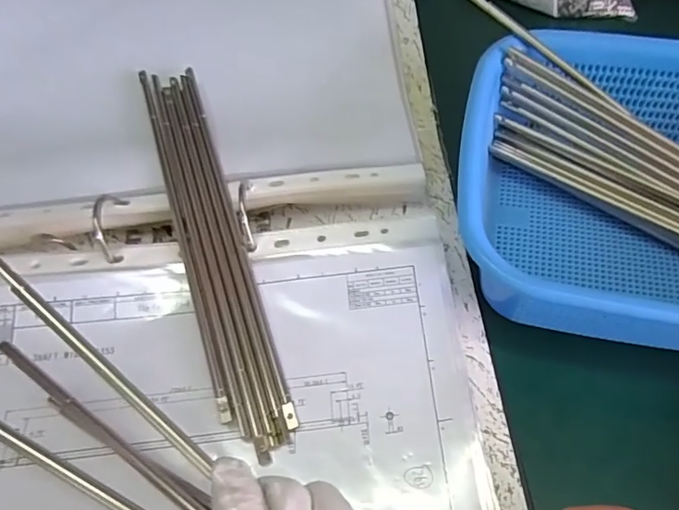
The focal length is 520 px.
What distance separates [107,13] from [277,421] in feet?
1.15

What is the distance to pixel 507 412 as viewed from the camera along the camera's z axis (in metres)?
0.28

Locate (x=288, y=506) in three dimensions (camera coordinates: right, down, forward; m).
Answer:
(-0.018, 0.095, 0.187)

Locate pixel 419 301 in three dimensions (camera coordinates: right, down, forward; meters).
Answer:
(0.048, 0.029, 0.296)

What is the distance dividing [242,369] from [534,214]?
8.57 inches

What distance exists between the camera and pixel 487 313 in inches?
12.20

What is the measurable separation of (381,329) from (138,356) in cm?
13.4

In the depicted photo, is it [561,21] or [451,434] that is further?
[561,21]

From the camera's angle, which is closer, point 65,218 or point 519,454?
point 519,454

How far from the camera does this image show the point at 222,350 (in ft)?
0.94

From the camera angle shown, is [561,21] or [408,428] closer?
[408,428]

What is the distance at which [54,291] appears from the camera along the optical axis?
317 mm

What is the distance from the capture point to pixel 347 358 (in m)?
0.28

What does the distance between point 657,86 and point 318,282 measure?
1.027 ft

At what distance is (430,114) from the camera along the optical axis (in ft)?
1.33

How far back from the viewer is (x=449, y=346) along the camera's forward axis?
0.913 ft

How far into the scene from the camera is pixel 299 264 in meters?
0.32

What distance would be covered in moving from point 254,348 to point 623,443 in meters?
0.21

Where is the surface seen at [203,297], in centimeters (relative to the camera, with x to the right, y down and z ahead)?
(-7.4, 2.7, 30.4)

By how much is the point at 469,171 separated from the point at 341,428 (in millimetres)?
156

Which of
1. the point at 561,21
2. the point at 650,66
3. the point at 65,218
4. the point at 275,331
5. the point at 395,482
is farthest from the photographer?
the point at 561,21

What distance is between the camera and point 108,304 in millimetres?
313

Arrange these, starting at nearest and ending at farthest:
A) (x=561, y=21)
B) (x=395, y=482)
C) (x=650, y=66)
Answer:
(x=395, y=482)
(x=650, y=66)
(x=561, y=21)
